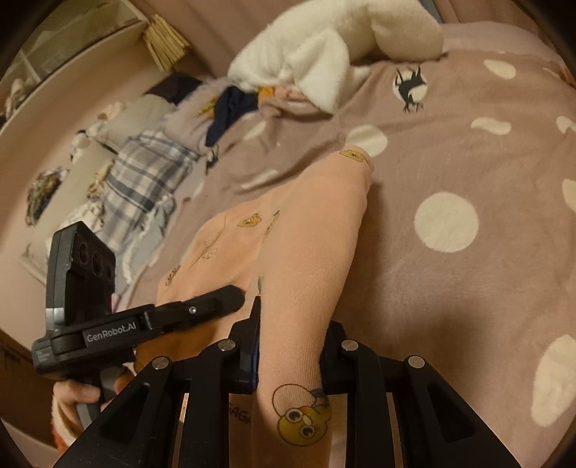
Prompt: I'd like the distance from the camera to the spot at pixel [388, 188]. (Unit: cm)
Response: 21.7 cm

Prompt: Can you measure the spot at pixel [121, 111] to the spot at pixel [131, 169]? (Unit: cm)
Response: 59.5 cm

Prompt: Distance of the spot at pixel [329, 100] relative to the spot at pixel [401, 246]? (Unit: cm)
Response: 30.8 cm

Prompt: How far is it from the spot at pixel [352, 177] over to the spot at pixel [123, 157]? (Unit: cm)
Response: 88.0 cm

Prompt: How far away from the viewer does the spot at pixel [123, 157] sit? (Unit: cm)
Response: 62.7 cm

